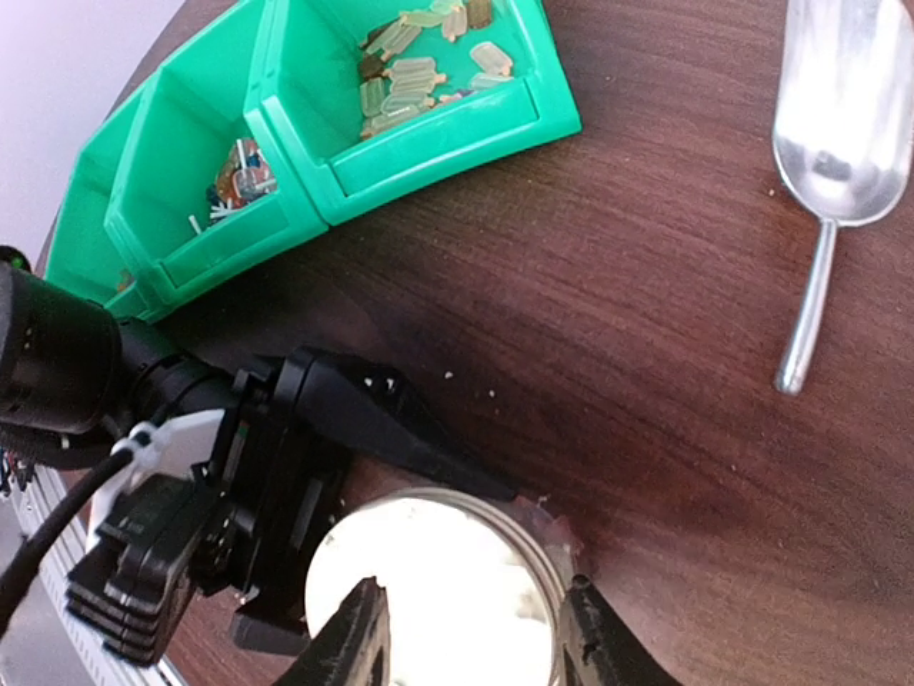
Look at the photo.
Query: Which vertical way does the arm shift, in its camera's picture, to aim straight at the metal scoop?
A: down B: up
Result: B: up
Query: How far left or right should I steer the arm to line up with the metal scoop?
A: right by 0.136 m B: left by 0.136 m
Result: A: right by 0.136 m
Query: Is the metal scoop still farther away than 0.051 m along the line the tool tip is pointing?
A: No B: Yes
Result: B: Yes
